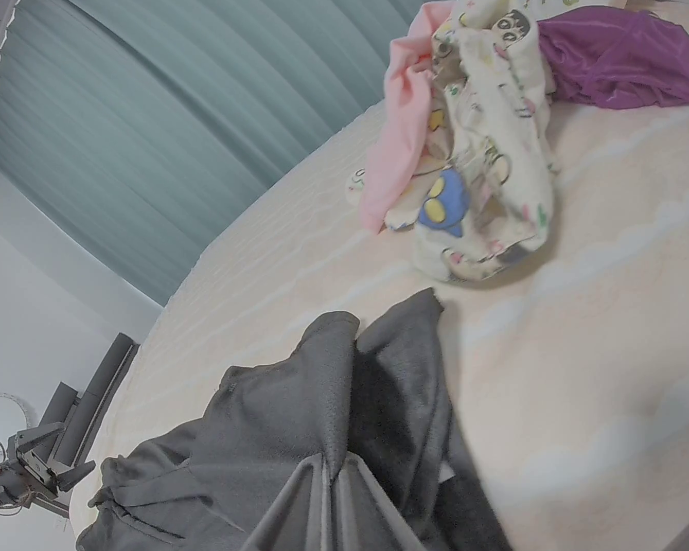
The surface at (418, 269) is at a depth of 18.3 centimetres.
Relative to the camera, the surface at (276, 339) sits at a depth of 24.6 centimetres.
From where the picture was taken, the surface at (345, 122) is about 134.9 centimetres away.
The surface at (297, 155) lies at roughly 147.0 centimetres from the camera.
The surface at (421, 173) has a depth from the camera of 21.4 centimetres.
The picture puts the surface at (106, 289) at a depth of 186.5 centimetres.
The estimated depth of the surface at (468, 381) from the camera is 11.1 centimetres.
